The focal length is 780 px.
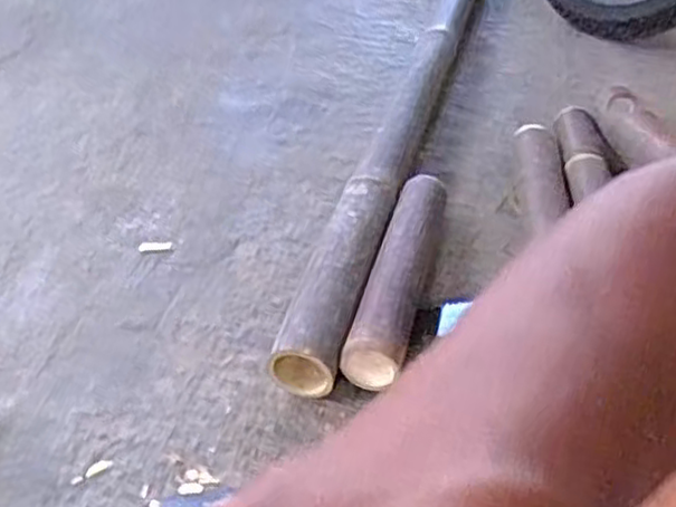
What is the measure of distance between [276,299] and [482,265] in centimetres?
27.8

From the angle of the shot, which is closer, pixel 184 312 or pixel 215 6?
pixel 184 312

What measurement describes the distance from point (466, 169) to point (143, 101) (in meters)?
0.568

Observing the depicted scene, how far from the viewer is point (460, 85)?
134.2 centimetres

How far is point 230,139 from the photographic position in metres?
1.271

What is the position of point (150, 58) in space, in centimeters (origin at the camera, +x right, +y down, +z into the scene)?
(-34.9, -36.2, 147.0)

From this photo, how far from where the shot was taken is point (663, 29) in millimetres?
1414

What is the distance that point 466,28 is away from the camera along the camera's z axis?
1464mm

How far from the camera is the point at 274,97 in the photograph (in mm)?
1347

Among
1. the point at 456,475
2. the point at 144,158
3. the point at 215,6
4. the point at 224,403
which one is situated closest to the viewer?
the point at 456,475

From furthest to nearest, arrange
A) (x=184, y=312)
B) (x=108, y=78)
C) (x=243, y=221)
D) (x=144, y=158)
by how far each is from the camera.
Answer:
(x=108, y=78), (x=144, y=158), (x=243, y=221), (x=184, y=312)

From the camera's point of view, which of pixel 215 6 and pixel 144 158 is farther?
pixel 215 6

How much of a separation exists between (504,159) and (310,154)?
303mm

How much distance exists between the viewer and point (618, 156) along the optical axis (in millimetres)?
1072

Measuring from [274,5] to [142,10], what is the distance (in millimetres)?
266

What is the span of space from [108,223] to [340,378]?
0.451m

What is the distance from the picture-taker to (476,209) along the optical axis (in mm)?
1108

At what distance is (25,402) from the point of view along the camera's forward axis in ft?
2.898

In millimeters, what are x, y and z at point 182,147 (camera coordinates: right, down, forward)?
(-244, -166, 1243)

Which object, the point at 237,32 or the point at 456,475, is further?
the point at 237,32

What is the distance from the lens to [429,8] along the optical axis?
1.577 meters

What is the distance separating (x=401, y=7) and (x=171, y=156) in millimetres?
629

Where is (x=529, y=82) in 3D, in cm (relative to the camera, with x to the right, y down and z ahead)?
(32.7, -29.4, 133.4)
